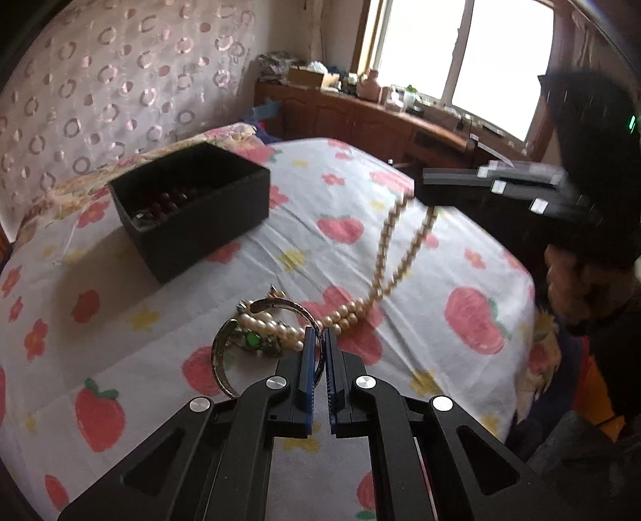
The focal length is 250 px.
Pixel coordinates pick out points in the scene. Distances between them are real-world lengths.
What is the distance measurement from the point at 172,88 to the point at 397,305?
82.97 inches

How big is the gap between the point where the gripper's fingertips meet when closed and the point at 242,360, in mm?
57

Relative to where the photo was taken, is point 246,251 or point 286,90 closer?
point 246,251

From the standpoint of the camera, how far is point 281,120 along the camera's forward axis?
65.65 inches

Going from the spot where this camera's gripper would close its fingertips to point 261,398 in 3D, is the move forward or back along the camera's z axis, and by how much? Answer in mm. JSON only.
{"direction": "back", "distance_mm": 60}

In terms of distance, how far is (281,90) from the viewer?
154.0cm

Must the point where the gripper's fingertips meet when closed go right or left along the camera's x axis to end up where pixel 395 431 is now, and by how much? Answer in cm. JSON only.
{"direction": "right", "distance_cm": 2.1}

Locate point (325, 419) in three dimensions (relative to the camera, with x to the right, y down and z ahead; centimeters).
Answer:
(0.3, 8.9, 13.1)

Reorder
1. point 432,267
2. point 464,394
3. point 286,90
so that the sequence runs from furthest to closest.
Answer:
1. point 286,90
2. point 432,267
3. point 464,394

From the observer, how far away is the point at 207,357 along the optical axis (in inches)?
5.65

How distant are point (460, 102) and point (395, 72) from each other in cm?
57.2

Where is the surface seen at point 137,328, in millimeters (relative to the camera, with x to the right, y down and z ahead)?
(-136, 42, 143)

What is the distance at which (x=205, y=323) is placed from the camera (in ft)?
0.523

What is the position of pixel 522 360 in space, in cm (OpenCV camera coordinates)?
(20.2, 8.8, 17.3)

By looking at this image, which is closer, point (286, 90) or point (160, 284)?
point (160, 284)

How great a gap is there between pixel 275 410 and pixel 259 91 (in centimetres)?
234.3

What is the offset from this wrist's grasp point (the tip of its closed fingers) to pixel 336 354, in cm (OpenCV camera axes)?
(0.7, -0.1, -3.3)

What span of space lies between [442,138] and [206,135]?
4.073 ft

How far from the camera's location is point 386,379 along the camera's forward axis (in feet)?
0.505

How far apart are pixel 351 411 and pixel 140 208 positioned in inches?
10.88

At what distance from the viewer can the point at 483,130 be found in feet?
3.476

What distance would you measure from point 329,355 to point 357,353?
73mm

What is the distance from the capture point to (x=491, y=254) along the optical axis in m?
0.283

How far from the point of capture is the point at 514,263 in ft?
0.925

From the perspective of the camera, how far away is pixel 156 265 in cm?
15.6

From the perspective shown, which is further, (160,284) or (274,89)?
(274,89)

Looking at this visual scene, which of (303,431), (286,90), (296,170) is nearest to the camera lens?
(303,431)
